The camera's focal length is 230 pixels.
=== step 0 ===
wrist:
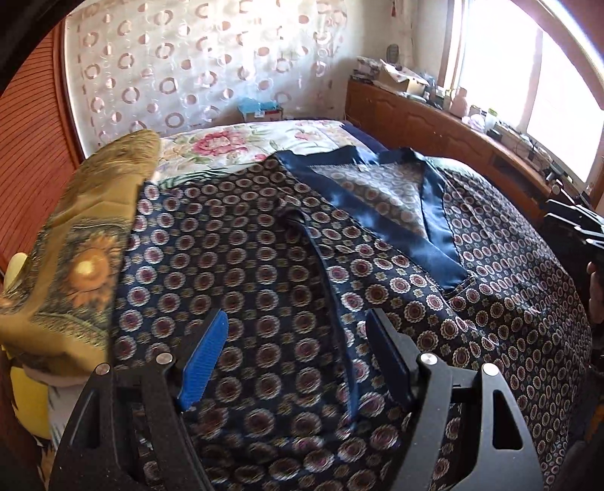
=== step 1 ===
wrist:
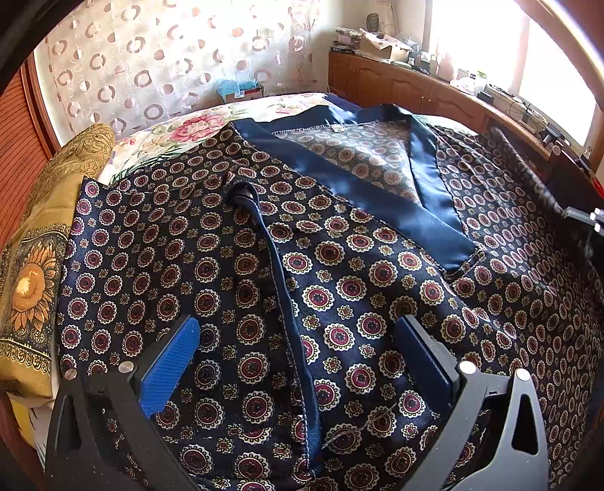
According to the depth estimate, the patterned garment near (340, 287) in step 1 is 11cm from the camera.
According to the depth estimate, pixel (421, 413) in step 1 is 7cm from the camera.
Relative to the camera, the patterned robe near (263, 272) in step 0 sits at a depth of 16cm.
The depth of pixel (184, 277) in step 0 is 15cm.
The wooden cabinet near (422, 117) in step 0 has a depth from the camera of 110cm.
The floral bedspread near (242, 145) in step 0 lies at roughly 90cm from the camera.
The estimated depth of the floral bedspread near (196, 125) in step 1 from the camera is 84cm.
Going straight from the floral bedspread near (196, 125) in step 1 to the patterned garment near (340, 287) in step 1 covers 104cm.
